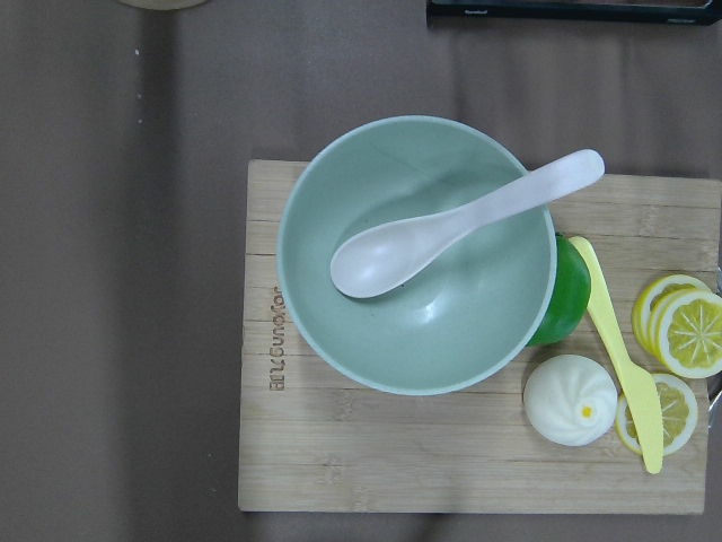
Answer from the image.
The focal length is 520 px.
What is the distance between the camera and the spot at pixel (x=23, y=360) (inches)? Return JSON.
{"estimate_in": 14.0}

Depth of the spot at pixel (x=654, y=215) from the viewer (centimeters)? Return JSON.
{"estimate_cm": 36.2}

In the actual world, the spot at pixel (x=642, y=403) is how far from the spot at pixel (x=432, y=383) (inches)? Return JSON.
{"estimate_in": 7.8}

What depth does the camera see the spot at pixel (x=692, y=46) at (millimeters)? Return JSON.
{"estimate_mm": 370}

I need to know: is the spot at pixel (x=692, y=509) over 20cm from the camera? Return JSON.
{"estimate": true}

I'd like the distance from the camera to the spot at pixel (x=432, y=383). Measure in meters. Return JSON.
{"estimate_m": 0.249}

